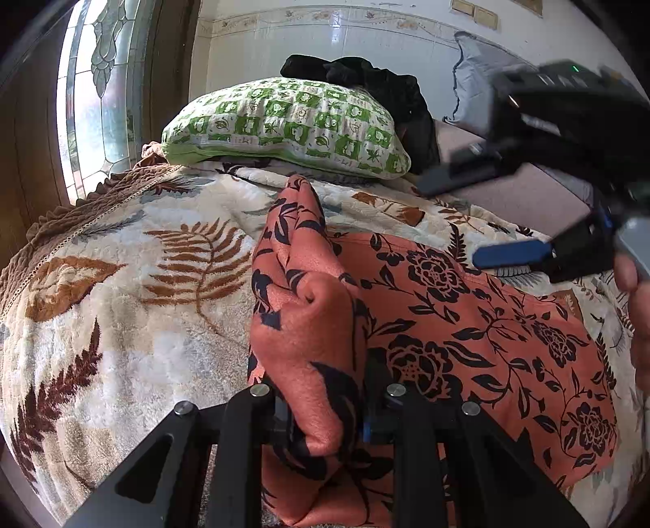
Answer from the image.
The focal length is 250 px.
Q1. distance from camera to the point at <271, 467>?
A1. Maybe 7.0 centimeters.

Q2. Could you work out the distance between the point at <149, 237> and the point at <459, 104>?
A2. It's about 79.6 centimeters.

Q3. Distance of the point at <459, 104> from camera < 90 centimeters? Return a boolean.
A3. true

